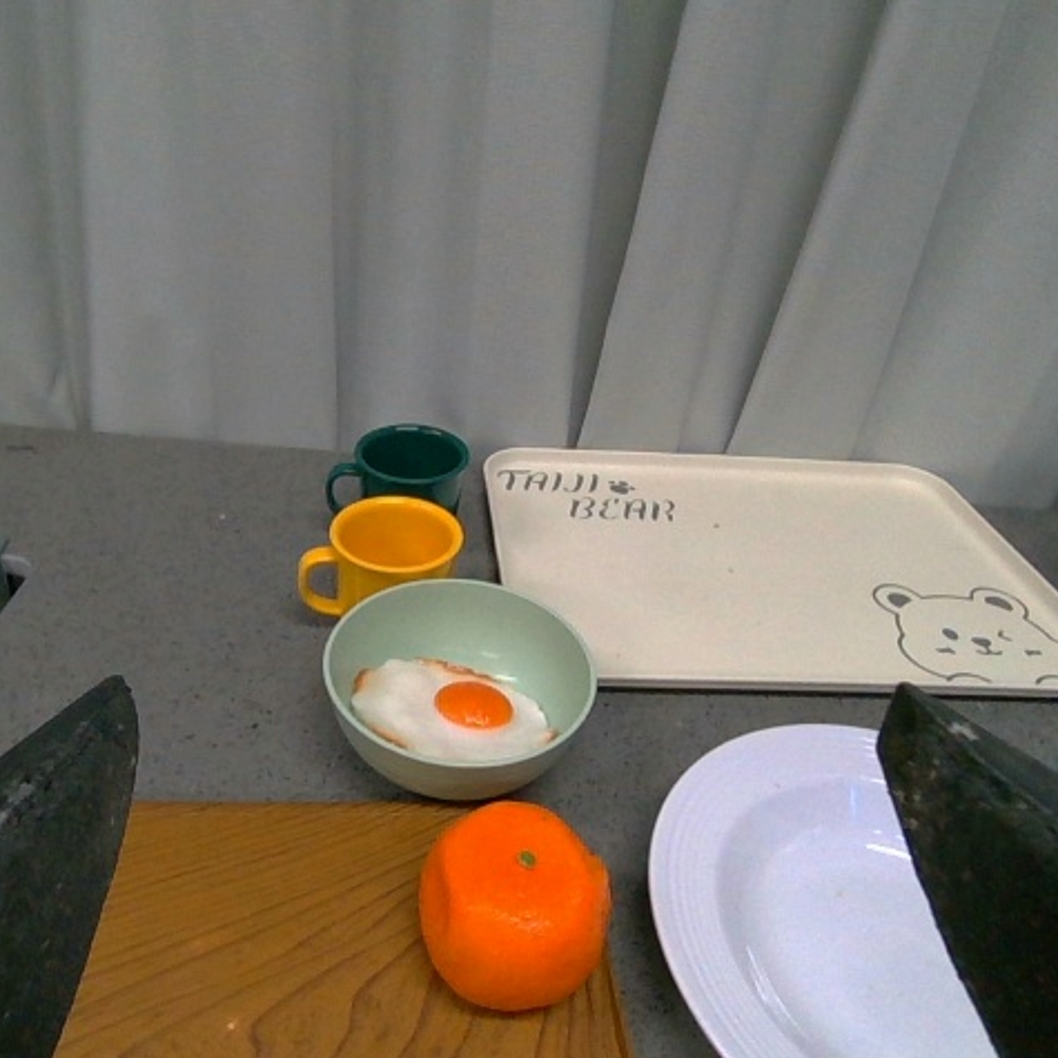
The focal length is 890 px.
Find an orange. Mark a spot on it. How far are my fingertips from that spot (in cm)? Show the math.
Where the fingertips would meet: pixel (509, 709), depth ~ 10.2 cm
Orange: pixel (513, 885), depth ~ 32.1 cm
Ahead = object depth - fingertip depth = 32.1 - 10.2 = 21.9 cm
Right of the fingertips ~ 2.4 cm
Down from the fingertips ~ 10.4 cm
Distance = sqrt(ahead**2 + right**2 + down**2) = sqrt(21.9**2 + 2.4**2 + 10.4**2) = 24.4 cm
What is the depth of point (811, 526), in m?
0.667
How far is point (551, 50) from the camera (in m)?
0.555
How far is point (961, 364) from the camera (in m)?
0.665
